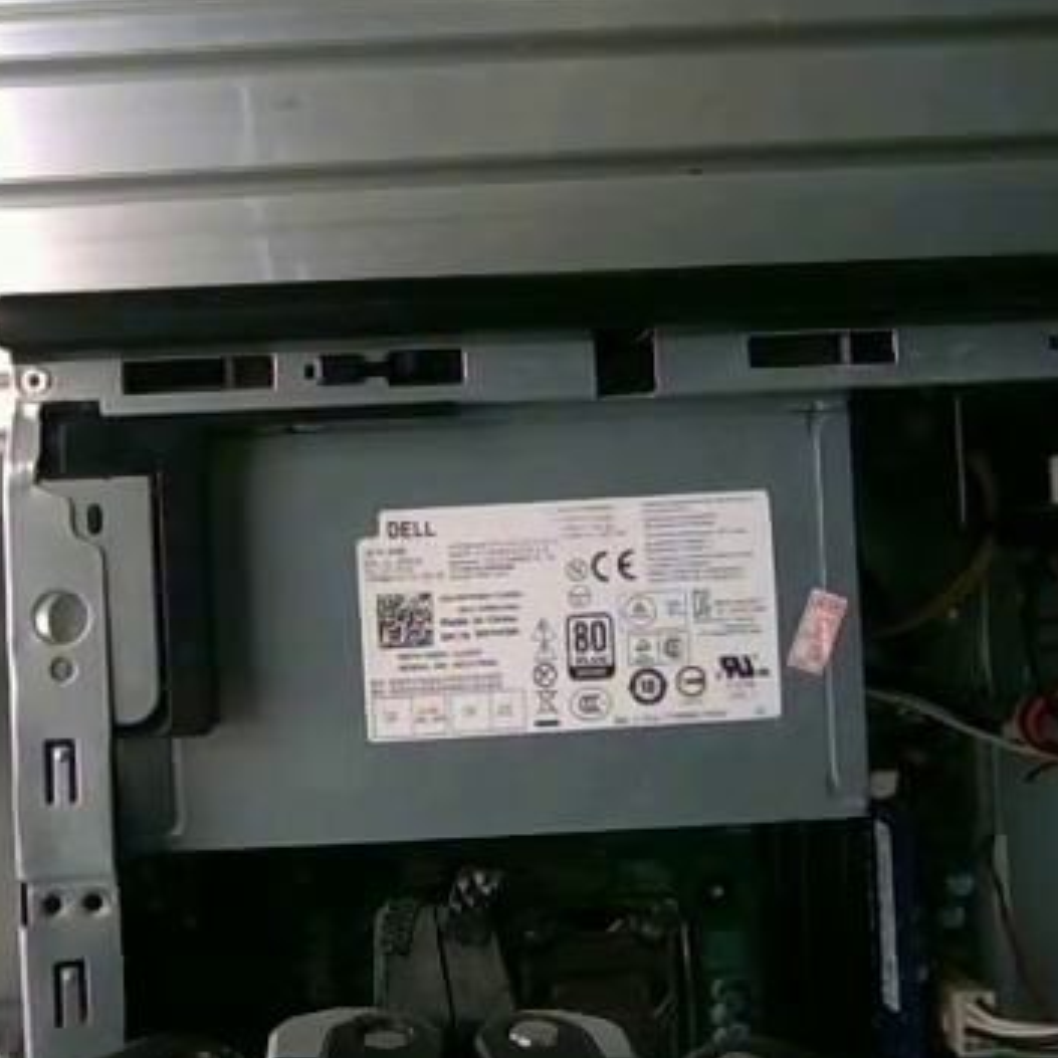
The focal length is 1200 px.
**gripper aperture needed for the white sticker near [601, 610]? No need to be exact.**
4 cm

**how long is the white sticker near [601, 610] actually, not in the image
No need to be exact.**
8 cm

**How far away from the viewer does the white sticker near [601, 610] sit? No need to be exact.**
22 cm

